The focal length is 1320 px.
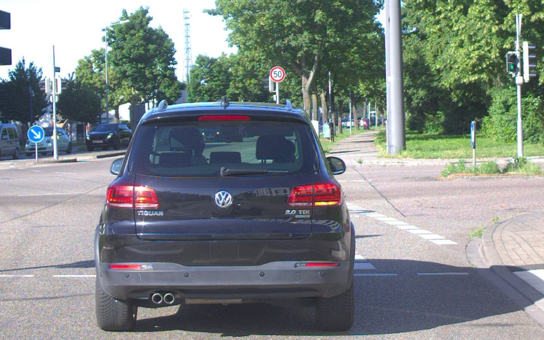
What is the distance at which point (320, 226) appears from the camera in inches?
336

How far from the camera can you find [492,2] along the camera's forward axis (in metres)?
39.9

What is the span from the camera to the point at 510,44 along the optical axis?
131ft

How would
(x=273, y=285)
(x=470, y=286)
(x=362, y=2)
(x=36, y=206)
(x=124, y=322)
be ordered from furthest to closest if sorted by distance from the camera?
1. (x=362, y=2)
2. (x=36, y=206)
3. (x=470, y=286)
4. (x=124, y=322)
5. (x=273, y=285)

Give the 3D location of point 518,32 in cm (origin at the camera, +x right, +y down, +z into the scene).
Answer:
(760, -422, 4048)

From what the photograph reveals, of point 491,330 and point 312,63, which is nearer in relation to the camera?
point 491,330

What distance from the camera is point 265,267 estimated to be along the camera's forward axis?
339 inches

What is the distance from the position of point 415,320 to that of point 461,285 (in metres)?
2.15

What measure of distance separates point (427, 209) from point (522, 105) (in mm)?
33178

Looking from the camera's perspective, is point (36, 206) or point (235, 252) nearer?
point (235, 252)

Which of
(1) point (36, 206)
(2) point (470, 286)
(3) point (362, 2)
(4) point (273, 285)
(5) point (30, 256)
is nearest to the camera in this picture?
(4) point (273, 285)

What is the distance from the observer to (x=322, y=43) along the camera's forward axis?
2339 inches

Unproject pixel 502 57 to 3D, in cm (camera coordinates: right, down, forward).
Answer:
(704, -341, 4006)

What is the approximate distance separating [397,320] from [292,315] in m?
1.40

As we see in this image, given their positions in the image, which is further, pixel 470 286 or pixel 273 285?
pixel 470 286

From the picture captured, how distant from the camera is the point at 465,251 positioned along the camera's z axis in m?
15.1

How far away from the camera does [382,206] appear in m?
22.7

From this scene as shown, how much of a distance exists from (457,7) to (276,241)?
35248 mm

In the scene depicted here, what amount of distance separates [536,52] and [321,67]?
23331 millimetres

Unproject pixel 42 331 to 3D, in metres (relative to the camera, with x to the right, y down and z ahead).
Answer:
(-1.68, 1.17, 9.69)

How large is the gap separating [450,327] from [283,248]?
2022 millimetres

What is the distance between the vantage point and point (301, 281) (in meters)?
8.50

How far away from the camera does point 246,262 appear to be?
869 centimetres
